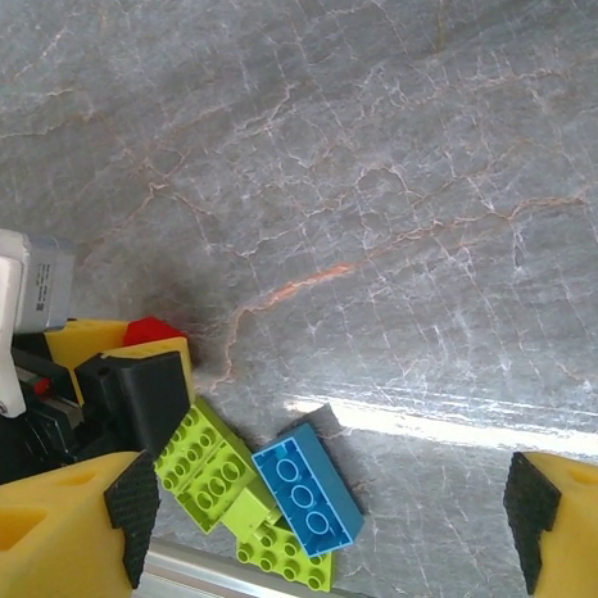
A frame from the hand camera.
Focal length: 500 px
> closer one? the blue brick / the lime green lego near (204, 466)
blue brick
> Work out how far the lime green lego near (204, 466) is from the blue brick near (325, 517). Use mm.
88
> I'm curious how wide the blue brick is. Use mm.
36
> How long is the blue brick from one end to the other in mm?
66
